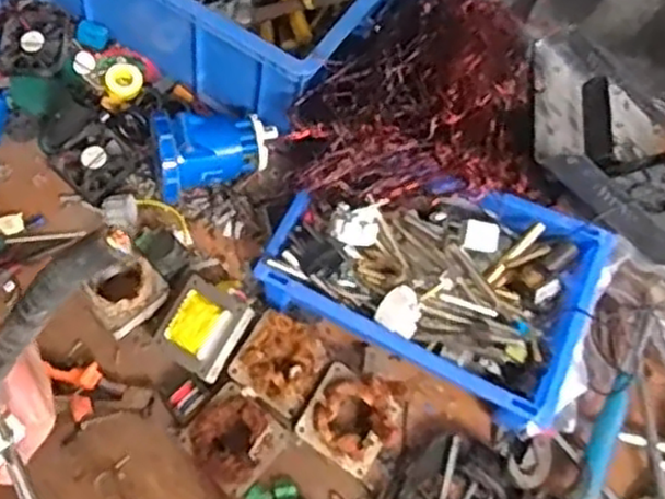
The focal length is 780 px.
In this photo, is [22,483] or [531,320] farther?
[531,320]

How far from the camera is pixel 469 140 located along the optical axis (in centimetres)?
82.9

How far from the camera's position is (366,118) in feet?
2.671

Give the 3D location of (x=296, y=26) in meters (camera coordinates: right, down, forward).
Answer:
(-0.043, -0.268, 0.922)

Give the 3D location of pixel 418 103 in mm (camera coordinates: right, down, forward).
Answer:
(85, -150, 807)

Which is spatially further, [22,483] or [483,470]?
[483,470]

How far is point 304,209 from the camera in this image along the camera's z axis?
85.1 cm

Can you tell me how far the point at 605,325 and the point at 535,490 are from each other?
199mm

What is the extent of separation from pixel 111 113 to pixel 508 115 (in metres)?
0.466

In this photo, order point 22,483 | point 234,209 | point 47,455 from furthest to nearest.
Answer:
point 234,209 > point 47,455 > point 22,483

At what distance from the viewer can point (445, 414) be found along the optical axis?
0.871 m

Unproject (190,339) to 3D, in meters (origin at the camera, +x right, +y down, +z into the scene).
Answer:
(-0.146, 0.091, 0.801)

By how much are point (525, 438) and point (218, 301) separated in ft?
1.083

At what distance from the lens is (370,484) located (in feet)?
2.725

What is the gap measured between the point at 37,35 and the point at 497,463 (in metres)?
0.721

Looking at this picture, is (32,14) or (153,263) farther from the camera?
(32,14)

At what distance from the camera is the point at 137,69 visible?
3.128 ft

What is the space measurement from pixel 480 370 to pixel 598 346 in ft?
0.541

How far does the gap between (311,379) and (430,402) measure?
0.137 meters

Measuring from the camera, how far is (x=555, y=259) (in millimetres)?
867

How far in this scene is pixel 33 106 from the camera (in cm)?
92.6

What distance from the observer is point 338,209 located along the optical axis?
32.92 inches

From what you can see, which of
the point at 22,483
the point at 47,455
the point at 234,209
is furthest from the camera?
the point at 234,209
